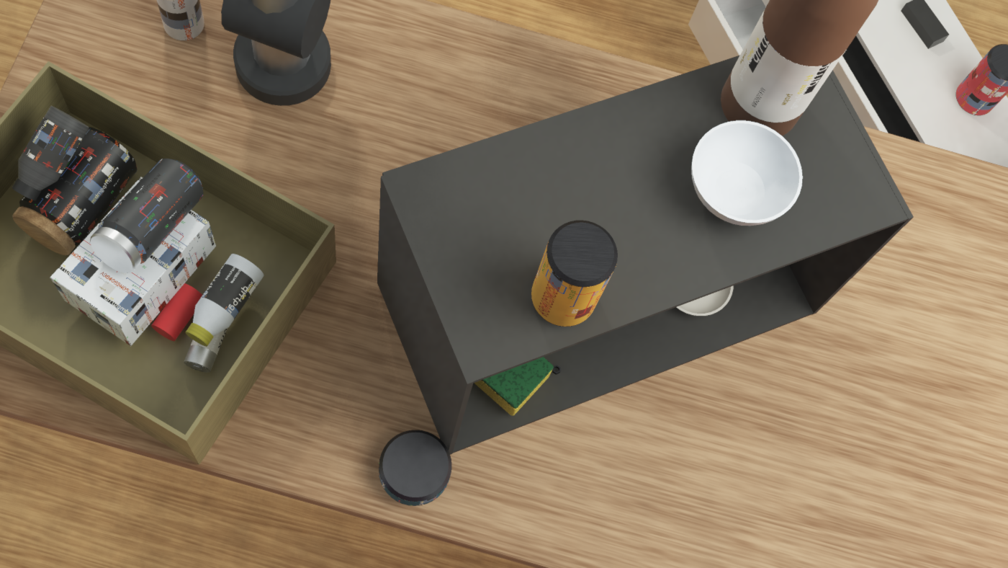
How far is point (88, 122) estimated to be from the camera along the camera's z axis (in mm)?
1628

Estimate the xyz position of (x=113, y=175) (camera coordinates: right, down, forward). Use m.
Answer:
(-0.470, -0.130, 1.539)

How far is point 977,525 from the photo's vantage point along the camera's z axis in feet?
5.16

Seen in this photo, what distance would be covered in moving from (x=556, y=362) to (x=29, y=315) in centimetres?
64.0

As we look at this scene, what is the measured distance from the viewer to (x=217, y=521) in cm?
236.3

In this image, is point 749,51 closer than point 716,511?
Yes

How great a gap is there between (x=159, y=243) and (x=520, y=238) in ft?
1.44

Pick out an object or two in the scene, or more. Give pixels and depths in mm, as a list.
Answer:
- bowl [746,173]: 1352 mm
- jar [147,215]: 1436 mm

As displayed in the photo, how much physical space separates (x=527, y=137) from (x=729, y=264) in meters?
0.25

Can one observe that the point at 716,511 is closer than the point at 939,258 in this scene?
Yes

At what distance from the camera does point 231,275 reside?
1.50 meters

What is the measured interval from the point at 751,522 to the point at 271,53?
32.52 inches

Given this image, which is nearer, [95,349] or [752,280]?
[95,349]

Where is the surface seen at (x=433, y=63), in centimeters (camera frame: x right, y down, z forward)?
(-9.5, -29.7, 171.8)

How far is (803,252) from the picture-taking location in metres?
1.33

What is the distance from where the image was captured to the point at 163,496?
2.37m

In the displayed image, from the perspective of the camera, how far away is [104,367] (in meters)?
1.52

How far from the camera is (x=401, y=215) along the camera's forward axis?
1.30 m
